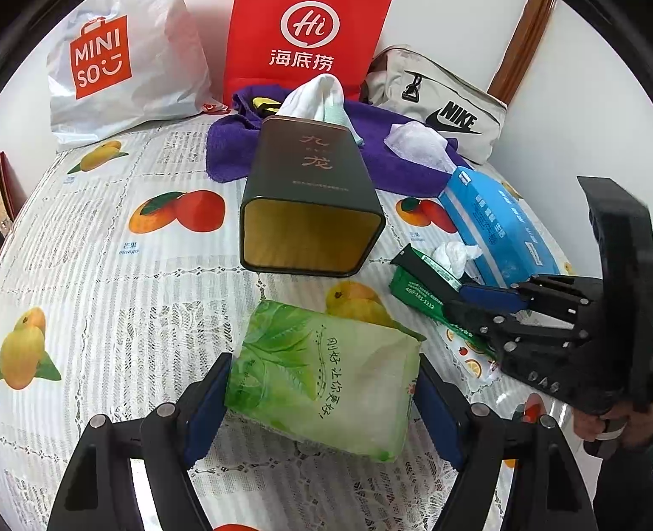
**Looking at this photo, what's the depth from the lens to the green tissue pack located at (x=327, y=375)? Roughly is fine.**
0.09 meters.

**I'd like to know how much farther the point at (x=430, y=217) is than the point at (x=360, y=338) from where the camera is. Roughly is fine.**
0.17 meters.

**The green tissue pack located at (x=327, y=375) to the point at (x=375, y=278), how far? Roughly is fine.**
0.11 meters.

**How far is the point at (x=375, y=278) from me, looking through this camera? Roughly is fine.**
0.19 meters.

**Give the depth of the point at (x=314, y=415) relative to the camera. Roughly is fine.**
0.09 meters.

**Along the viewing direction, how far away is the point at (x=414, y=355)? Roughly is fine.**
0.10 meters.

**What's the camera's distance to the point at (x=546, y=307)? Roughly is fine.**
0.15 meters.

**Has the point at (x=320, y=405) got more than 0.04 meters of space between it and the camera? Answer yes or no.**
Yes.

